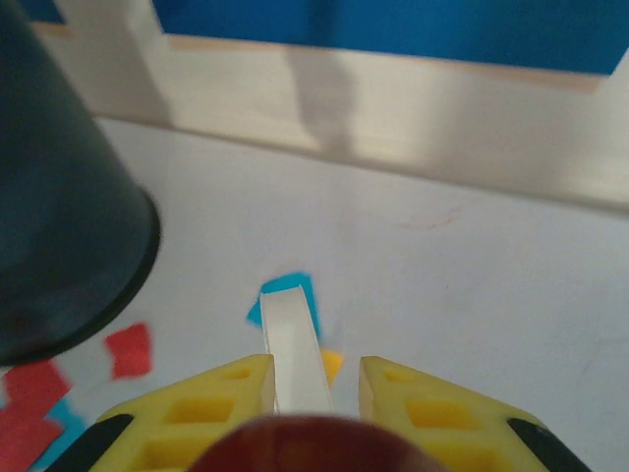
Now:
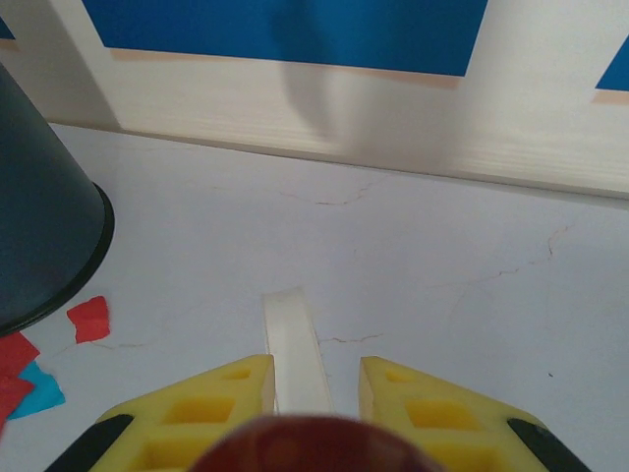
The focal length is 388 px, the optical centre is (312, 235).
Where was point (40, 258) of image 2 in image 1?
[77, 278]
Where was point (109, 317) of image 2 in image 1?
[150, 350]
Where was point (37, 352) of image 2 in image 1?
[69, 387]
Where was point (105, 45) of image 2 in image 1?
[164, 31]
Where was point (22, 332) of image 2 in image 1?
[53, 360]
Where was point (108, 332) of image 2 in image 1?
[148, 369]
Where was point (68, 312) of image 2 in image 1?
[105, 340]
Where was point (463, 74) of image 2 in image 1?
[607, 73]
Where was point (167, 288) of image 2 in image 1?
[218, 319]
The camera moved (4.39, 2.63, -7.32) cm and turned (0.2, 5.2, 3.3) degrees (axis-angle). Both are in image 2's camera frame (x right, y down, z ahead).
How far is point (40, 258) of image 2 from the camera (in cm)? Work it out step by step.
In image 1: (77, 278)
Lens distortion: small
Without the rotation = (77, 278) rotated by (-0.2, -5.2, -3.3) degrees = (29, 297)
Parallax in y = 297 - 258 = 39 px
Pixels from centre = 297 - 235 = 62 px
Depth = (focal length × move down - pixels from centre × move ahead) / parallax = (388 × 2.63 - 62 × (-7.32)) / 39 = (1020.44 - (-453.84)) / 39 = 1474.28 / 39 = 37.8 cm
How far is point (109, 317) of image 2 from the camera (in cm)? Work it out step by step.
In image 1: (150, 350)
Lens distortion: small
Without the rotation = (150, 350) rotated by (-0.2, -5.2, -3.3) degrees = (114, 367)
Parallax in y = 367 - 317 = 50 px
Pixels from centre = 367 - 235 = 132 px
Depth = (focal length × move down - pixels from centre × move ahead) / parallax = (388 × 2.63 - 132 × (-7.32)) / 50 = (1020.44 - (-966.24)) / 50 = 1986.68 / 50 = 39.7 cm
